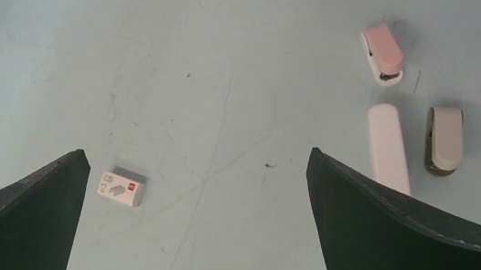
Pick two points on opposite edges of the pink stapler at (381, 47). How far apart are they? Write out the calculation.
True span ≈ 6.5 cm
Endpoints: (374, 27), (395, 84)
Span in pixels = sqrt((395 - 374)^2 + (84 - 27)^2) = 61 px
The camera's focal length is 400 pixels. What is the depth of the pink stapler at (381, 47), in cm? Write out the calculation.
Distance = focal length * true span / span in pixels = 400 * 6.5 / 61 = 42.6 cm
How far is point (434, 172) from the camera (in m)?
0.380
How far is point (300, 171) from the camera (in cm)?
43.2
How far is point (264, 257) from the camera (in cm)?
42.1
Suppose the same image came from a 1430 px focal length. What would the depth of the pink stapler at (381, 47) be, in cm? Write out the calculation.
Distance = focal length * true span / span in pixels = 1430 * 6.5 / 61 = 152.4 cm
